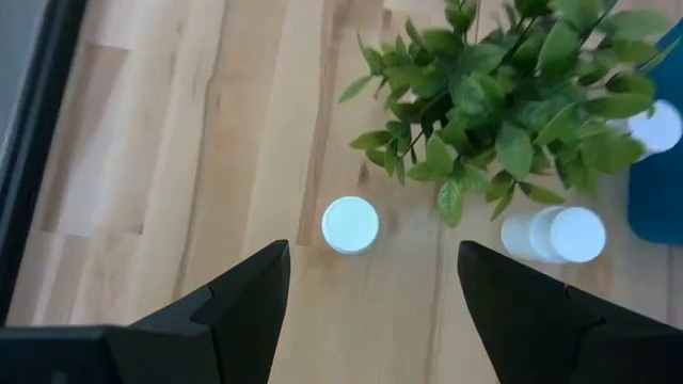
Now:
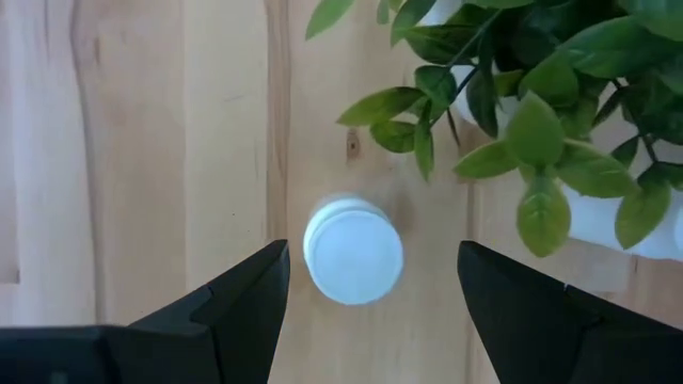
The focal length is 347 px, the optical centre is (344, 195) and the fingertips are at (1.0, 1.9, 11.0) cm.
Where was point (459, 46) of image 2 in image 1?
[416, 113]
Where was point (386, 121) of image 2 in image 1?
[373, 149]
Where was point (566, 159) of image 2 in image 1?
[460, 174]
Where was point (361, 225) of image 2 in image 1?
[356, 205]
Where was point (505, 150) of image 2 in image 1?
[430, 166]
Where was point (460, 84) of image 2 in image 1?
[415, 133]
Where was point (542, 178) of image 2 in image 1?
[449, 183]
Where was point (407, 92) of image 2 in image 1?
[384, 134]
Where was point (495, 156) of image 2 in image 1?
[426, 168]
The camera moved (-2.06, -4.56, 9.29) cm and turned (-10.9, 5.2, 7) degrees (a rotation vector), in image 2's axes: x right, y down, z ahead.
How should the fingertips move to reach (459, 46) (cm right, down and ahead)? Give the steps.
Same point in image 1: (416, 113)
Lens distortion: small
With the camera's turn undone = (416, 113) rotated by (10.9, -5.2, -7) degrees = (372, 34)
Parallax in x = 372 − 459 = -87 px
Pixels from centre = 372 − 344 = 28 px
Depth = (focal length × move right − pixels from centre × move ahead) ÷ parallax = (347 × (-2.06) − 28 × 9.29) ÷ (-87) = (-714.82 − 260.12) ÷ (-87) = -974.94 ÷ (-87) = 11.2 cm
Right of the camera = (x − centre x) × depth ÷ focal length = (459 − 344) × 11.2 ÷ 347 = 3.7 cm
Down from the camera = (y − centre y) × depth ÷ focal length = (46 − 195) × 11.2 ÷ 347 = -4.8 cm
From the fingertips = (right, down, depth) − fingertips = (3.7, -4.8, 11.2) − (1.0, 1.9, 11.0) = (2.7, -6.7, 0.2) cm
If I closed now, would that point be between the fingertips? no
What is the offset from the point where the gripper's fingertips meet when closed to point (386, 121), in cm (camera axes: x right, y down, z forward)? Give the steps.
Same point in image 1: (373, 149)
Lens distortion: small
With the camera's turn undone = (373, 149) rotated by (10.9, -5.2, -7) degrees = (332, 78)
Parallax in x = 332 − 386 = -54 px
Pixels from centre = 332 − 344 = -12 px
Depth = (focal length × move right − pixels from centre × move ahead) ÷ parallax = (347 × (-2.06) − (-12) × 9.29) ÷ (-54) = (-714.82 − (-111.48)) ÷ (-54) = -603.34 ÷ (-54) = 11.2 cm
Right of the camera = (x − centre x) × depth ÷ focal length = (386 − 344) × 11.2 ÷ 347 = 1.4 cm
Down from the camera = (y − centre y) × depth ÷ focal length = (121 − 195) × 11.2 ÷ 347 = -2.4 cm
From the fingertips = (right, down, depth) − fingertips = (1.4, -2.4, 11.2) − (1.0, 1.9, 11.0) = (0.4, -4.3, 0.2) cm
If I closed now, would that point be between the fingertips? no
